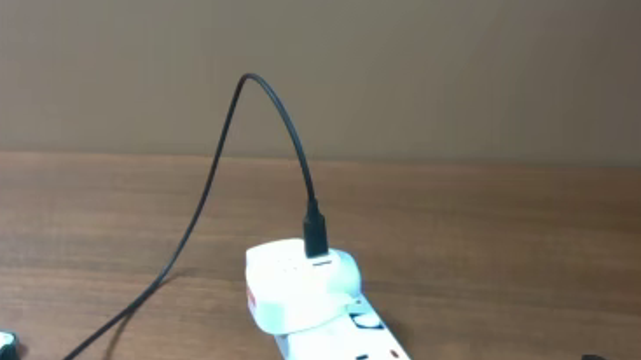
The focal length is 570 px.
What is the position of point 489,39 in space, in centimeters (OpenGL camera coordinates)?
(17.1, 14.3, -58.0)

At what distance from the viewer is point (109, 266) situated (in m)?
0.45

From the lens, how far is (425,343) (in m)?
0.38

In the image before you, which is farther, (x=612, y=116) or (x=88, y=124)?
(x=88, y=124)

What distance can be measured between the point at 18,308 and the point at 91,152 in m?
0.29

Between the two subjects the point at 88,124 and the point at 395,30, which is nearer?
the point at 395,30

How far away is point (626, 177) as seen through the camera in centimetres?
60.0

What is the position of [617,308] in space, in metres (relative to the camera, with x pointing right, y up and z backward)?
(0.209, -0.090, -0.408)

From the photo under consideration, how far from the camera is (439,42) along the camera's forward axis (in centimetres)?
58.4

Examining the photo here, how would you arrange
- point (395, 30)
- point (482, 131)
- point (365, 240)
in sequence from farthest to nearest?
point (482, 131) > point (395, 30) > point (365, 240)

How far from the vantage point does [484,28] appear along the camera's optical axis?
0.57 metres

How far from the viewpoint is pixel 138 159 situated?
0.65 meters

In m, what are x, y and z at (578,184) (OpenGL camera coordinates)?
(0.263, -0.004, -0.588)

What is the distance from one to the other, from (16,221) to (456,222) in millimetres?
408

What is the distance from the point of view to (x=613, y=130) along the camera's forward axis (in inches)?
24.09

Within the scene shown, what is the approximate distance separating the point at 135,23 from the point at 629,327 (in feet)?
1.74

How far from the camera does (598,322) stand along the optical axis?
1.294ft

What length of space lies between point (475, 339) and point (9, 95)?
576mm

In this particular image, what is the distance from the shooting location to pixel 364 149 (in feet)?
2.11

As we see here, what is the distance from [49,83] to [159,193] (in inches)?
8.09

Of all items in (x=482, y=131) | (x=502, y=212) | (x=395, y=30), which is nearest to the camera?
(x=502, y=212)

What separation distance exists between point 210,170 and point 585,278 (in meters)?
0.38

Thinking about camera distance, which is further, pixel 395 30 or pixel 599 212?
pixel 395 30
